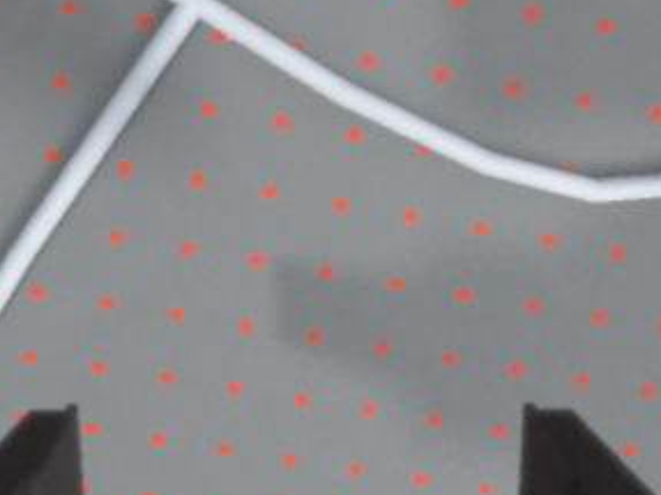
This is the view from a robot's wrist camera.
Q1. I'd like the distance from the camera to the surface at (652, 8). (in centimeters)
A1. roughly 15.4 centimeters

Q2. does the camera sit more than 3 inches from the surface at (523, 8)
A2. yep

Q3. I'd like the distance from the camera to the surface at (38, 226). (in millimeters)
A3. roughly 155 millimeters

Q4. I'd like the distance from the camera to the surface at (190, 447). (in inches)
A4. roughly 6.9 inches

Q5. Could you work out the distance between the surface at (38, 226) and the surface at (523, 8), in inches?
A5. roughly 3.7 inches

